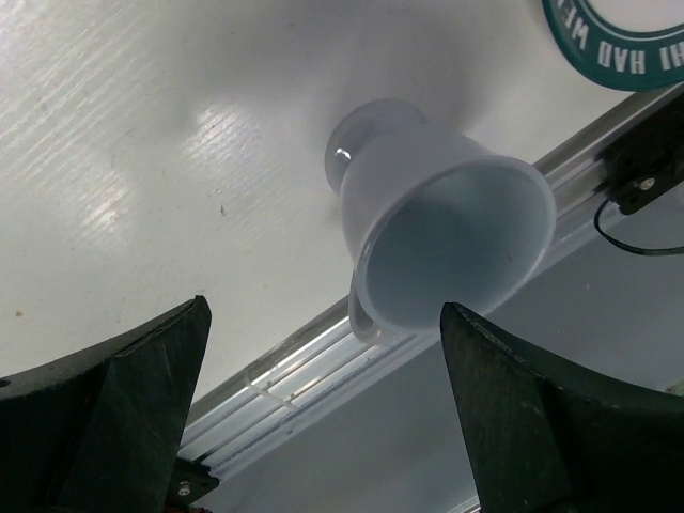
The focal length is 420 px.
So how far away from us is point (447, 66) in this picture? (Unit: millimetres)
Roughly 215 millimetres
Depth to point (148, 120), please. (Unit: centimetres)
Roughly 19.2 centimetres
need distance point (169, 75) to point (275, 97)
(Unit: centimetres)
Roughly 4.8 centimetres
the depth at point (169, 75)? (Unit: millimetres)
Roughly 183 millimetres
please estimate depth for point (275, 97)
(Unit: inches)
Roughly 7.9 inches
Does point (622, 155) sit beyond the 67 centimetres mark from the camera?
No
